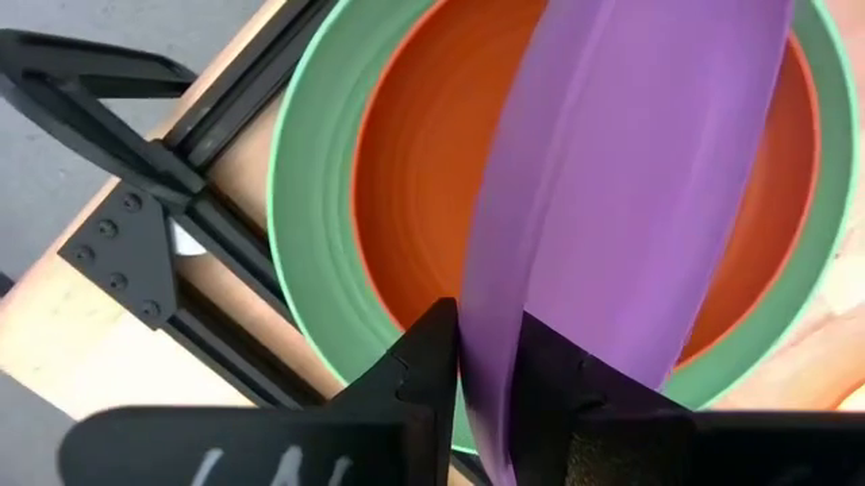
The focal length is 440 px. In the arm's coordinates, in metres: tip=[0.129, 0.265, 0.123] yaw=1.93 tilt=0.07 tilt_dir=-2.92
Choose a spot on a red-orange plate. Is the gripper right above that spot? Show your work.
Red-orange plate: pixel (406, 176)
Spot straight below the gripper: (476, 323)
Offset right in the picture ≈ -0.023 m
Offset up in the picture ≈ 0.025 m
Picture right, in the arm's axes = (cos(yaw), sin(yaw)) = (cos(1.93), sin(1.93)) = (-0.352, 0.936)
Picture up, in the arm's axes = (-sin(yaw), cos(yaw)) = (-0.936, -0.352)
Move = offset right × picture right + offset up × picture up = -0.023 × (-0.352, 0.936) + 0.025 × (-0.936, -0.352) = (-0.015, -0.030) m
Goal = tip + move = (0.129, 0.265) + (-0.015, -0.030) = (0.114, 0.235) m
Distance to move = √((-0.015)² + (-0.030)²) = 0.034 m
Lined up (within 0.02 m)? 0.034 ≥ 0.02, so no
